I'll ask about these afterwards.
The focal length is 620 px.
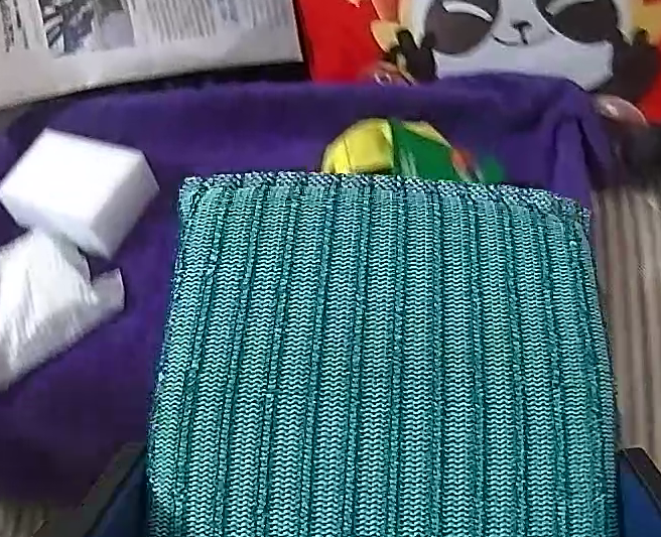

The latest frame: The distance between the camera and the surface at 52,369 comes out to 27.7 cm.
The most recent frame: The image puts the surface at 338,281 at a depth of 11.7 cm.
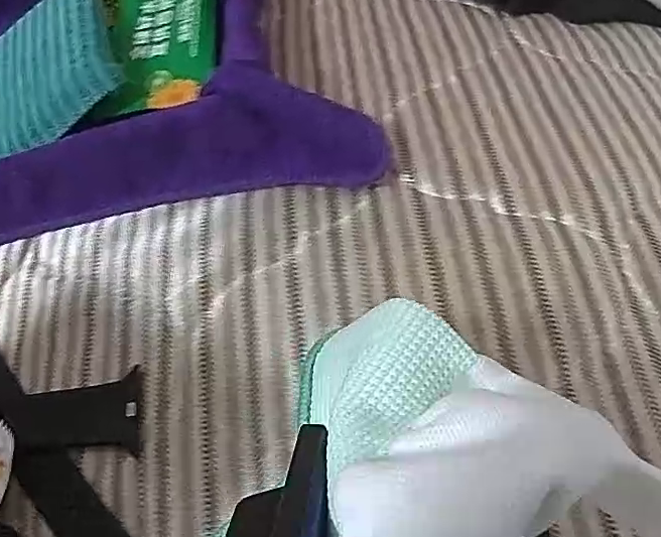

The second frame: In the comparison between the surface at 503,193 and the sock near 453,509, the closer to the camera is the sock near 453,509.
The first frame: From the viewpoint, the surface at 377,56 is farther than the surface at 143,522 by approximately 21.3 cm.
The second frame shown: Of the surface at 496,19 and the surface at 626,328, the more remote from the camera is the surface at 496,19.
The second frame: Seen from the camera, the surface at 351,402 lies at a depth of 11.4 cm.
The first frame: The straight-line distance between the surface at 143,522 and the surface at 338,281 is 5.7 cm.
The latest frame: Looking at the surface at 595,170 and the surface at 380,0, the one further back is the surface at 380,0.
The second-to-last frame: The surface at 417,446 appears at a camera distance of 10.0 cm.
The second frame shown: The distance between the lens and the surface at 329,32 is 30.2 cm.
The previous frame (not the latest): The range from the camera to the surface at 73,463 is 21.1 cm.
